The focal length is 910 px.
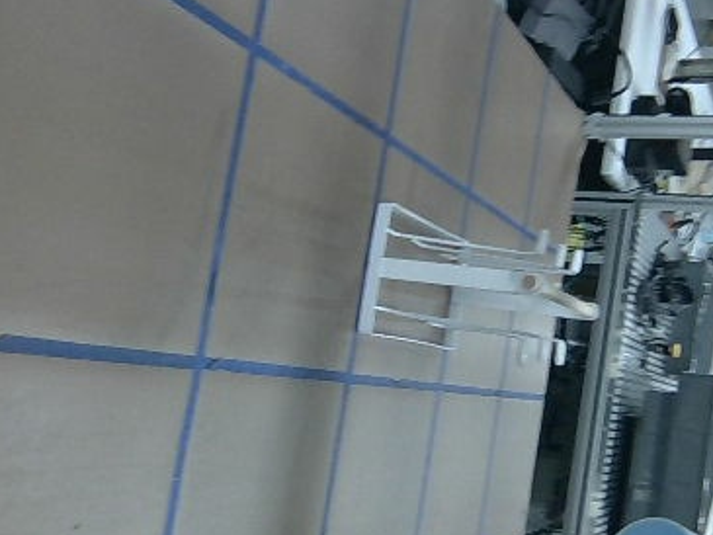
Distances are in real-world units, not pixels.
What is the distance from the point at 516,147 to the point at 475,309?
9.81 inches

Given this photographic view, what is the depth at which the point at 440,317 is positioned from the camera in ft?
3.50

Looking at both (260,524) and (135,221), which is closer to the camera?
(135,221)

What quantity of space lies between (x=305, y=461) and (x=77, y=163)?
384 millimetres

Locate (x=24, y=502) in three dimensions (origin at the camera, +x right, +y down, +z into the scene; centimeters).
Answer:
(-19.4, 13.8, 54.0)

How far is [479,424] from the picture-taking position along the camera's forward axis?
1.23 meters

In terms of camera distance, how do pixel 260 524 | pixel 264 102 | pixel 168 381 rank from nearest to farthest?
pixel 168 381
pixel 264 102
pixel 260 524

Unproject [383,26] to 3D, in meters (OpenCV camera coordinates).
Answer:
(0.026, -0.230, 0.879)

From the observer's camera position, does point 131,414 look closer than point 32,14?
No

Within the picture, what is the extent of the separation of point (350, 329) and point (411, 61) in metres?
0.28

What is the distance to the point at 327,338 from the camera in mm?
845

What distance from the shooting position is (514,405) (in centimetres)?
134.0

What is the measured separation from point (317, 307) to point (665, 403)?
61.70 inches

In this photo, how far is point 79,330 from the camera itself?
567 millimetres

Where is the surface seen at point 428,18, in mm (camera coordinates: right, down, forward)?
(76, -262, 967)

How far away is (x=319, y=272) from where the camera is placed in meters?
0.82

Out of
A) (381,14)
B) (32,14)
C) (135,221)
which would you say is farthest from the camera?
(381,14)

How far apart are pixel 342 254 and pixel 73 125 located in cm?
34.8

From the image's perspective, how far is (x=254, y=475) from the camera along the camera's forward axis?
756 millimetres

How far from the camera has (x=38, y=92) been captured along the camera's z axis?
52.4 cm

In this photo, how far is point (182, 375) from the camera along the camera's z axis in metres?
0.66

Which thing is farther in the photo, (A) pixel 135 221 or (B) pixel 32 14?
(A) pixel 135 221

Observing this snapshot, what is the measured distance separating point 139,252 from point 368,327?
34.2 cm
